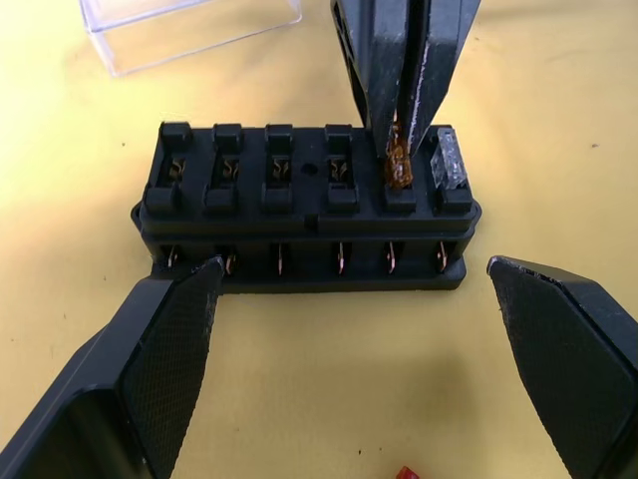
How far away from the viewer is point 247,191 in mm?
117

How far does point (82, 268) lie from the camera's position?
0.452ft

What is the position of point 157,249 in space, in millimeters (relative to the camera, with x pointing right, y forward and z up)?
(-48, 117, -4)

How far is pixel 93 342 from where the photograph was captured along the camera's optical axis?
0.063 m

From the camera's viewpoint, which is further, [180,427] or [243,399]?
[243,399]

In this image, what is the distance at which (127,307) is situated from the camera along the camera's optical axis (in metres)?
0.069

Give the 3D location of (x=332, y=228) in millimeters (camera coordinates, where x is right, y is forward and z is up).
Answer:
(4, 115, 3)

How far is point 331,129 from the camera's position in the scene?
0.122 metres

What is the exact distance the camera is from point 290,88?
179 millimetres

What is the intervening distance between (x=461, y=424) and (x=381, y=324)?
0.036 m

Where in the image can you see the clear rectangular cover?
(188, 29)

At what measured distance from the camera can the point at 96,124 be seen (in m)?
0.169

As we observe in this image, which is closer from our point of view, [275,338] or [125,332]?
[125,332]

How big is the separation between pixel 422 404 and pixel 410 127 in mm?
80

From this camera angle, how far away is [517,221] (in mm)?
145

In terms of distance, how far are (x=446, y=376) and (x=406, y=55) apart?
9.2 centimetres

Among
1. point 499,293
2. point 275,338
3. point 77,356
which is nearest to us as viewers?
point 77,356

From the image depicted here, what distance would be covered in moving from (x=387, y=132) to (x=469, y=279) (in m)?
0.060
